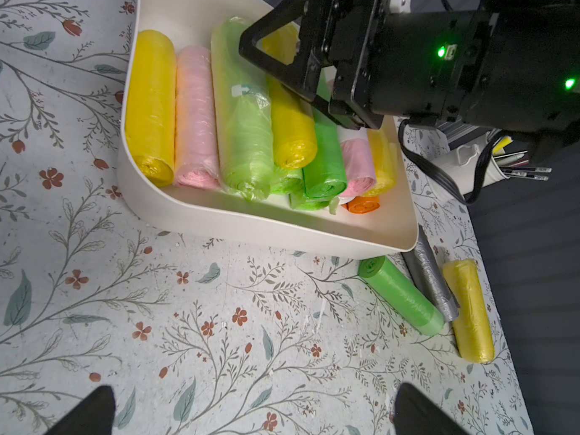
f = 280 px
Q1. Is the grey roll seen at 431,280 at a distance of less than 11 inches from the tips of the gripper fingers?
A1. nope

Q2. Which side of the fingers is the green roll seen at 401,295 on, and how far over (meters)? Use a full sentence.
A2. Centering the tool tip on the green roll seen at 401,295 calls for a sideways translation of 0.202 meters to the right.

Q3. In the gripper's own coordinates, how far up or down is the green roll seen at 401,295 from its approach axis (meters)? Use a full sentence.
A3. The up/down offset of the green roll seen at 401,295 from the tool axis, in the gripper's own frame, is 0.149 meters down.

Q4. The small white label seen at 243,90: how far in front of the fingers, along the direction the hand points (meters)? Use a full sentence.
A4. Projected onto the approach axis, the distance from the fingertips to the small white label seen at 243,90 comes to 0.207 meters.

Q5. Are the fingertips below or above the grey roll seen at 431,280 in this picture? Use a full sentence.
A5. The fingertips appear below the grey roll seen at 431,280 in the picture.

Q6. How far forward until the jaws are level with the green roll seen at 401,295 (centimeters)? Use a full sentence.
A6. In the gripper's forward direction, the gap from the tips to the green roll seen at 401,295 measures 24.6 centimeters.

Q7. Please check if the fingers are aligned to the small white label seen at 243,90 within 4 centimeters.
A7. nope

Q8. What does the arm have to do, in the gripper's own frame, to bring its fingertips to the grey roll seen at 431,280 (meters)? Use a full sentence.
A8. Measured from the fingertips in the end effector's frame, the grey roll seen at 431,280 lies 0.276 meters to the right, 0.162 meters down and 0.299 meters forward.

